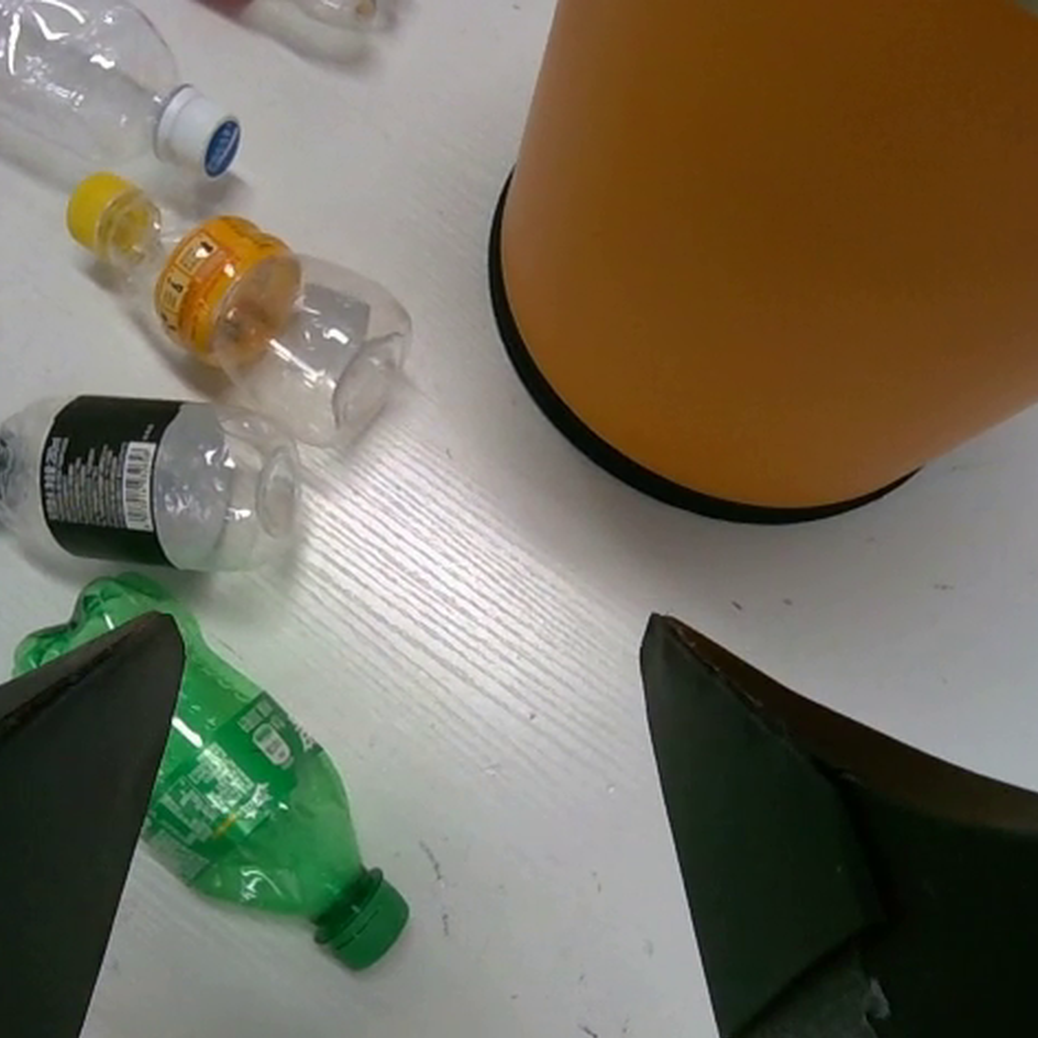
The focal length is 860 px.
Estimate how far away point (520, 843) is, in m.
0.33
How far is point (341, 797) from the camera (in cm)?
30.6
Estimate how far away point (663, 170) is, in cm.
22.7
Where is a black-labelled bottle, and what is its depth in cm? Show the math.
Location: (146, 482)
Opposite edges: (102, 557), (122, 399)
Size in pixels = √((122 - 102)² + (557 - 399)²) = 159 px
Physical size ≈ 5.5 cm
Depth = focal length · physical size / size in pixels = 860 · 5.5 / 159 = 29.7 cm
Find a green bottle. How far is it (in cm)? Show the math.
Location: (249, 819)
Opposite edges: (152, 848), (287, 716)
Size in pixels = √((287 - 152)² + (848 - 716)²) = 189 px
Physical size ≈ 6.0 cm
Depth = focal length · physical size / size in pixels = 860 · 6.0 / 189 = 27.3 cm
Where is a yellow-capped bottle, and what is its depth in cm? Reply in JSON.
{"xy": [306, 339], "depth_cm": 31.5}
